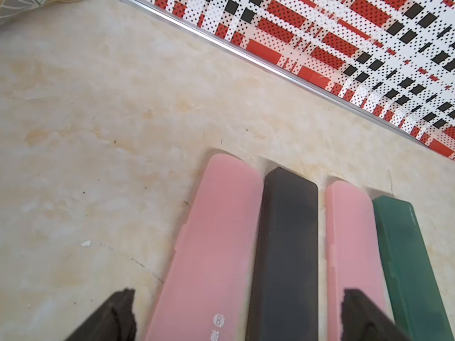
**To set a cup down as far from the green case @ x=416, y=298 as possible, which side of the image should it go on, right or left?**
left

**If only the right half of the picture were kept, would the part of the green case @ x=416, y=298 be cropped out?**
no

